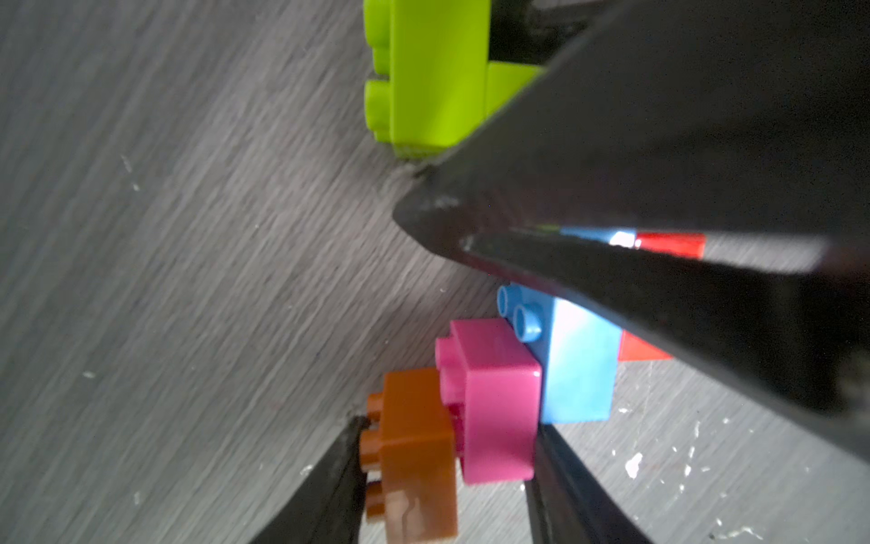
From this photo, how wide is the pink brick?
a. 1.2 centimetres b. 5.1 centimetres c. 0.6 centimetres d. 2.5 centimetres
d
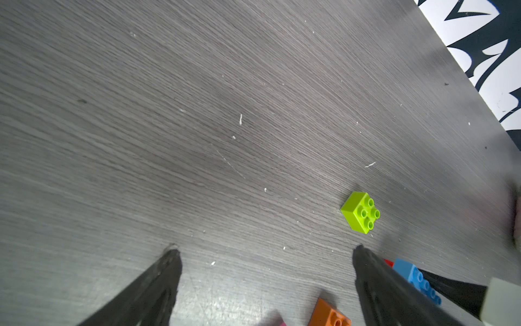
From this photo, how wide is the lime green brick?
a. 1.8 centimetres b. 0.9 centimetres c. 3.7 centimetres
c
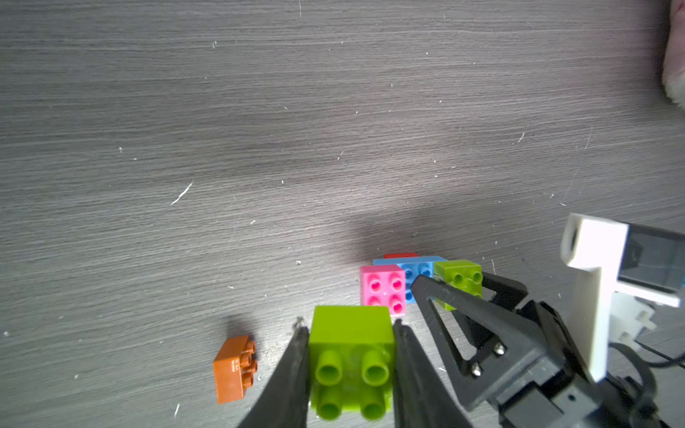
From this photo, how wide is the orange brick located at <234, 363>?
3.5 centimetres
